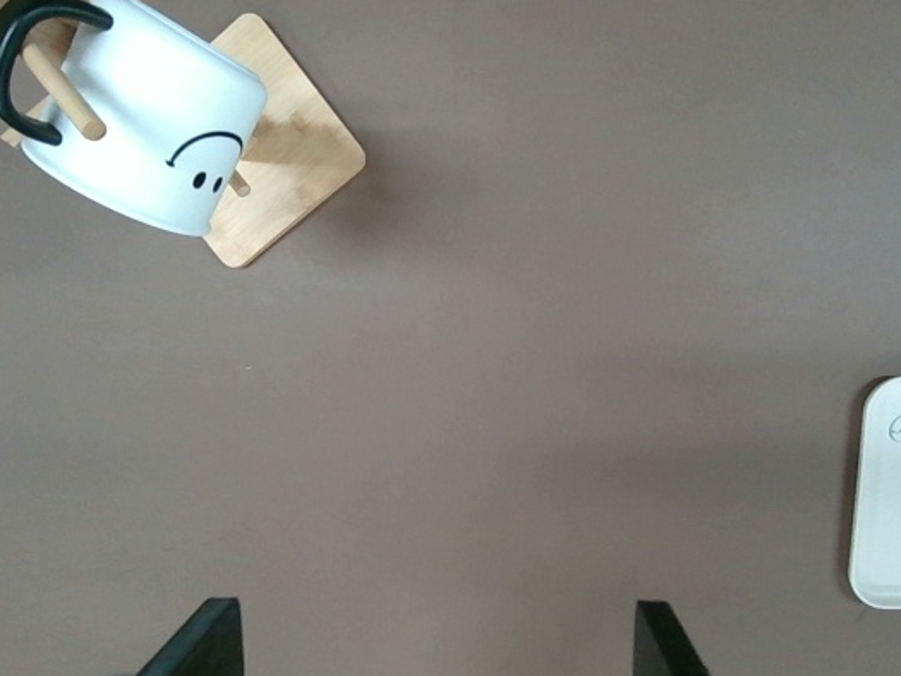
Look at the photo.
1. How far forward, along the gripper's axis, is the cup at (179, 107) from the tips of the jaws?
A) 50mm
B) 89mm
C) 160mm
C
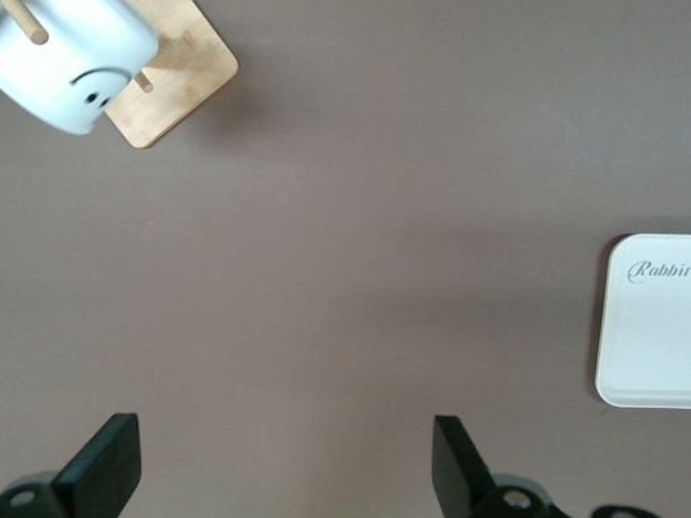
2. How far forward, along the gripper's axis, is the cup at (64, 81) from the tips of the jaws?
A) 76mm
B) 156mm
B
